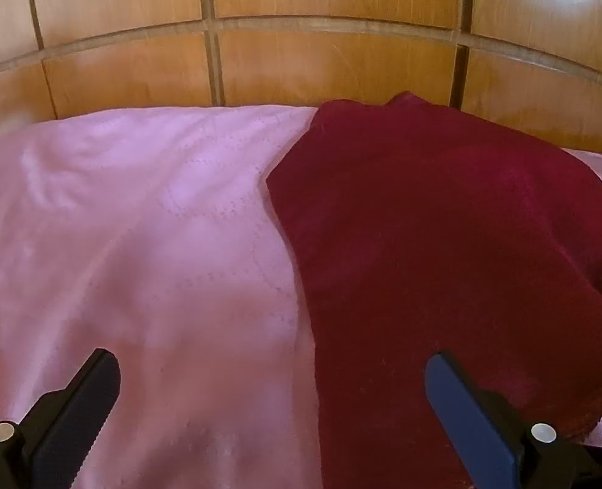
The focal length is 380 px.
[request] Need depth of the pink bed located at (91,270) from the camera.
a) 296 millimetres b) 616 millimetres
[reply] a
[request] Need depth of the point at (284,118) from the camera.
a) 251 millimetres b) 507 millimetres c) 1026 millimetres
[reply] b
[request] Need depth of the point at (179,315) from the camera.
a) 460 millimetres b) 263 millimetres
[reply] b
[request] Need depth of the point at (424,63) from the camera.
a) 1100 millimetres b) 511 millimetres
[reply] b
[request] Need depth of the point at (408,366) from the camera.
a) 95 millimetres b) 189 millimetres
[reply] b
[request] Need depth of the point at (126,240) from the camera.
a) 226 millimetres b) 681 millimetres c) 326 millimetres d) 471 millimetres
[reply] c
